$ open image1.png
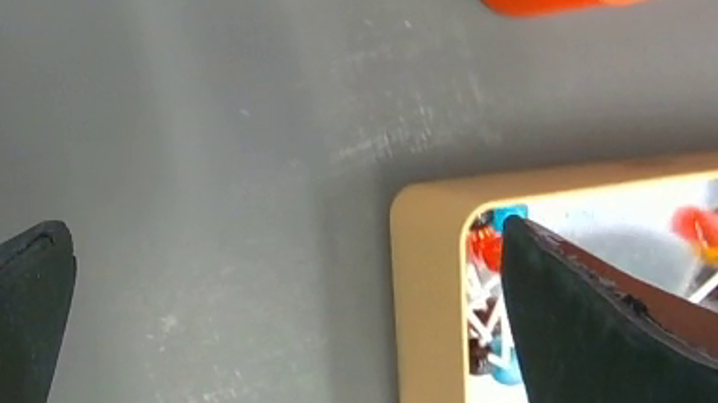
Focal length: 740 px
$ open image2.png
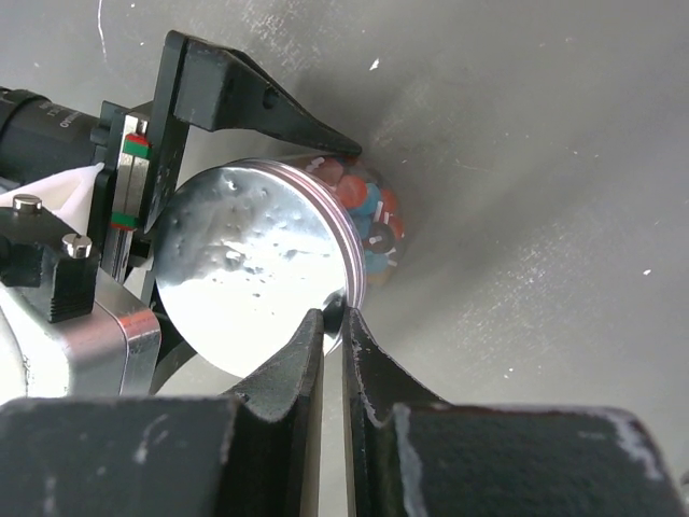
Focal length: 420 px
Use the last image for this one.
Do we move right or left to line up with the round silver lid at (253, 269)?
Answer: left
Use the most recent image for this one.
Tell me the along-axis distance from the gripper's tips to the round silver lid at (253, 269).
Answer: 1.8 cm along the approach axis.
